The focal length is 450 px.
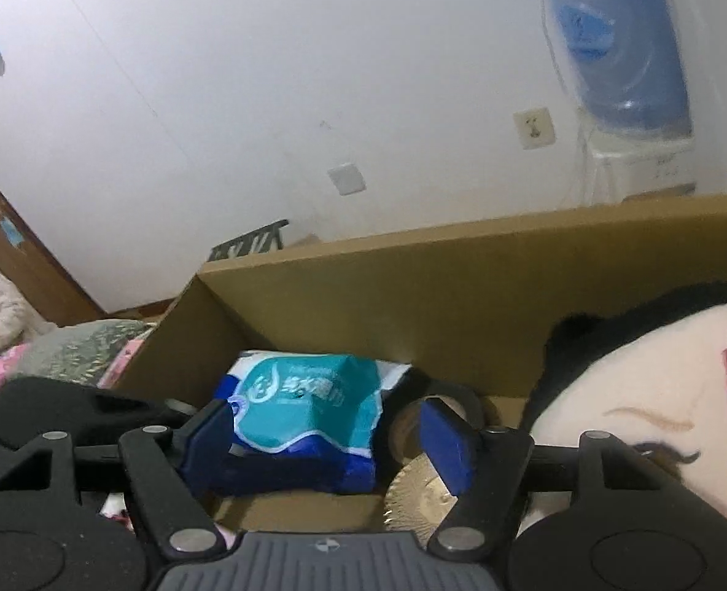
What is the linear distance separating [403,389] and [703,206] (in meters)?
0.177

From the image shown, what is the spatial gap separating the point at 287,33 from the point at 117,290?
4.979 ft

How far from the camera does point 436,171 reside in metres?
1.043

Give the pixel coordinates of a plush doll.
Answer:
[700, 431]

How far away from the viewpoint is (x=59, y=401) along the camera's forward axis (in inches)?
4.99

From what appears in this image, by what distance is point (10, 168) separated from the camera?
4.896ft

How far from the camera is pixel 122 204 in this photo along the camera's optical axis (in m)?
1.460

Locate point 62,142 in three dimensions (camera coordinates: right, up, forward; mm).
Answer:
(-1057, 548, 1310)

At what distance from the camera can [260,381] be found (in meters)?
0.261

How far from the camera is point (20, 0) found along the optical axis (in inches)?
35.51

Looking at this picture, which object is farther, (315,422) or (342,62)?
(342,62)

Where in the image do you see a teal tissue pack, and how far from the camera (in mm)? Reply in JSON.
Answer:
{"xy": [307, 419], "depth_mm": 228}

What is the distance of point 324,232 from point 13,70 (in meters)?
1.263

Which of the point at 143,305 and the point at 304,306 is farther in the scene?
the point at 143,305

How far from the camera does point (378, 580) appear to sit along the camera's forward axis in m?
0.048

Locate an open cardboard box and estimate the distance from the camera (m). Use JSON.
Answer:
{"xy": [455, 296], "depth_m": 0.201}

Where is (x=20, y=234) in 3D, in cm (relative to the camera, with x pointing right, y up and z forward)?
(-167.4, 30.2, 178.6)

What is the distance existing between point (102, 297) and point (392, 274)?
2.213 metres

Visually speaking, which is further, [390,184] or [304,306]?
[390,184]

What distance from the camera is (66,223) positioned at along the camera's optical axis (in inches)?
65.33
